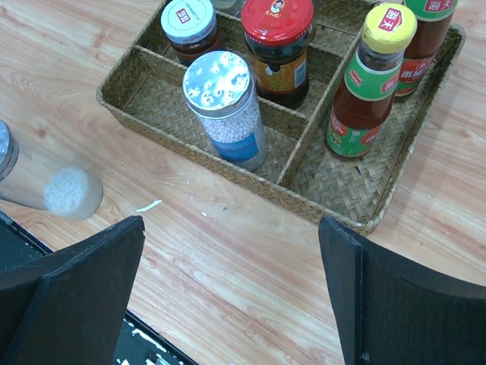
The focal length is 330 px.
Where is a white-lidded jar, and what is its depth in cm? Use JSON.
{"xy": [220, 93], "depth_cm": 25.8}
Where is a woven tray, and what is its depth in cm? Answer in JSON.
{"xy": [316, 185], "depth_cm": 37.8}
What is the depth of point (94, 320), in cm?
10.1
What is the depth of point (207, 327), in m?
0.350
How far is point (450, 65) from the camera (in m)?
0.333
